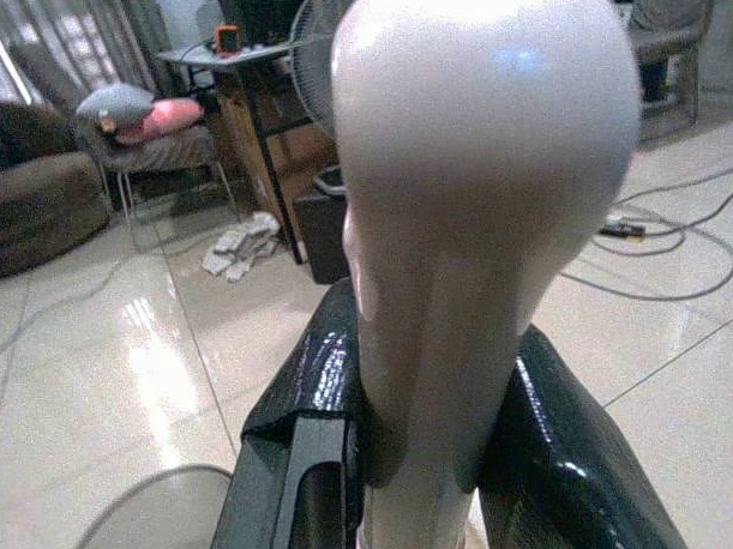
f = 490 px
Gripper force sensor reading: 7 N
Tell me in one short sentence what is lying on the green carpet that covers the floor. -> The floor isn't covered in green carpet; it has shiny, pale tiles, with cables and some crumpled whitish cloth lying on them.
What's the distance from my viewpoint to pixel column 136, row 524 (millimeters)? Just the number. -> 666
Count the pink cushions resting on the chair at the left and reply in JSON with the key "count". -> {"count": 1}
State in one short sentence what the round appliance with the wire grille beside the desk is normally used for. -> It is a fan, normally used to blow air and cool people or a room.
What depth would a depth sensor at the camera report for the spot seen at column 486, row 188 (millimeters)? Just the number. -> 55
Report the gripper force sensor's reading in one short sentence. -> The gripper force sensor reads 7 N.
